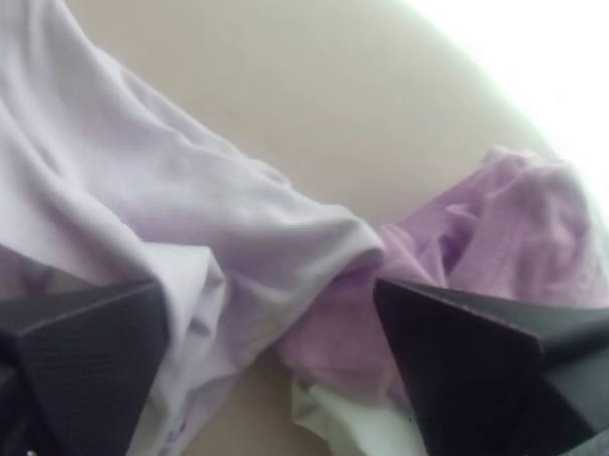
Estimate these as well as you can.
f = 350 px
farther from viewpoint the shirt at pixel <141, 189> vs the spot at <545, 138>: the spot at <545, 138>
the spot at <530, 62> depth: 31cm
extra depth of the spot at <547, 33> over the spot at <340, 80>: 8cm
the spot at <384, 420> range from camera: 15cm
the spot at <537, 87> range from camera: 30cm
the spot at <30, 8> depth from viewpoint: 17cm
the spot at <384, 420> ↔ the shirt at pixel <141, 189> distance: 17cm
